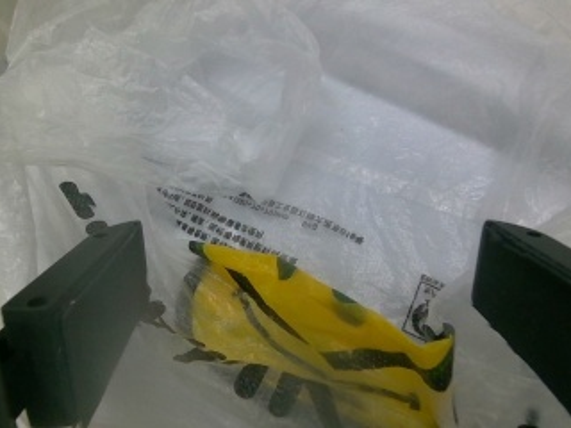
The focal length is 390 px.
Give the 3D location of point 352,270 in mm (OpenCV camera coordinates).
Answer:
(24, 21, 143)

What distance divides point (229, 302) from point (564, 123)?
0.488 feet

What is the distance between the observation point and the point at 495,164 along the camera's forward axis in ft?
0.506

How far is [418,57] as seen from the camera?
190 millimetres

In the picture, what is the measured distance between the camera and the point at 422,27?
0.656 ft

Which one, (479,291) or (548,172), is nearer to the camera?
(479,291)

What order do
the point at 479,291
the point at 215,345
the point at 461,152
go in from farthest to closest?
1. the point at 461,152
2. the point at 215,345
3. the point at 479,291

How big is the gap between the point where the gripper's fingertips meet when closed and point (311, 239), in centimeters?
3.8

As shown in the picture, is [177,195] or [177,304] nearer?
[177,304]

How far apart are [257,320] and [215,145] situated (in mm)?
80

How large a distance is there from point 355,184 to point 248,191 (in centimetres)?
4.4

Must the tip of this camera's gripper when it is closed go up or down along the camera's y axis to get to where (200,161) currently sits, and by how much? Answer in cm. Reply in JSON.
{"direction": "up", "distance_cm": 2.9}

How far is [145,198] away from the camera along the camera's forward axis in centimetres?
16.1

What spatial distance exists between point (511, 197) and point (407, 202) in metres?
0.037

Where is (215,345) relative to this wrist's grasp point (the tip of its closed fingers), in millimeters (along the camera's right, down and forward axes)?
(-29, 37, 15)

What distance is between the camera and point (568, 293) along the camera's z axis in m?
0.065

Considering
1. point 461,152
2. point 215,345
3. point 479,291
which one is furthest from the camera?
point 461,152

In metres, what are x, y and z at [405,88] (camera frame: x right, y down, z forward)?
(0.056, -0.059, 0.182)

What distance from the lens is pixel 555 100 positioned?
163 millimetres

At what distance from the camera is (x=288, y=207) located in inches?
6.25

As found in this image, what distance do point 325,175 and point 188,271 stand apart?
0.223 ft

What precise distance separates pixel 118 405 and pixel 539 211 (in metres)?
0.164

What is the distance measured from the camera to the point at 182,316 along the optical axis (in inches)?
5.14

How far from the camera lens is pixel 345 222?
15.3cm

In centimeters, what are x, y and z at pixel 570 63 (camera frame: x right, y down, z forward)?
(12.5, -6.6, 17.2)

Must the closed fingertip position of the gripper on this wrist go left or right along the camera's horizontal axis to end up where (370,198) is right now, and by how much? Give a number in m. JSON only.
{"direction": "right", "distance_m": 0.028}

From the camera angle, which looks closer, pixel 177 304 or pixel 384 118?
pixel 177 304
